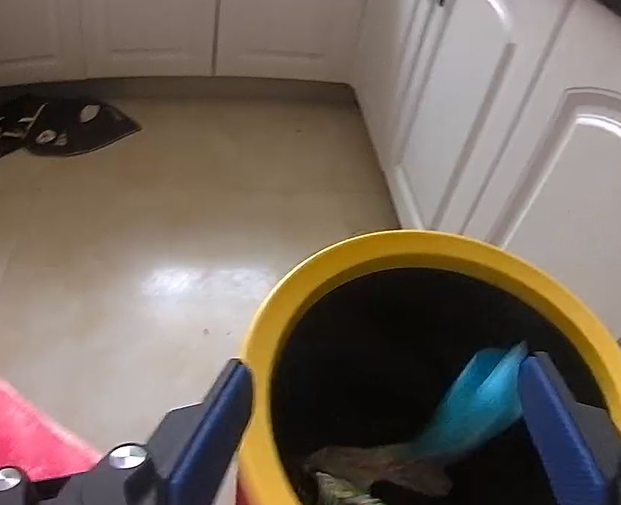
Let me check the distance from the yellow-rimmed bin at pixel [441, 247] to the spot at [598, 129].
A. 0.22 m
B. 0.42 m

A

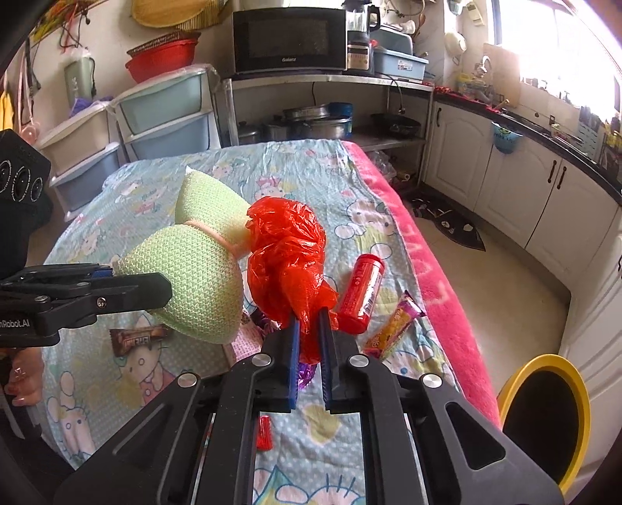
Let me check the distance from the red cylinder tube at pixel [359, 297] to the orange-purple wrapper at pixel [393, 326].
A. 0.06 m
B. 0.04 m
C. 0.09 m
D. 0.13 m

B

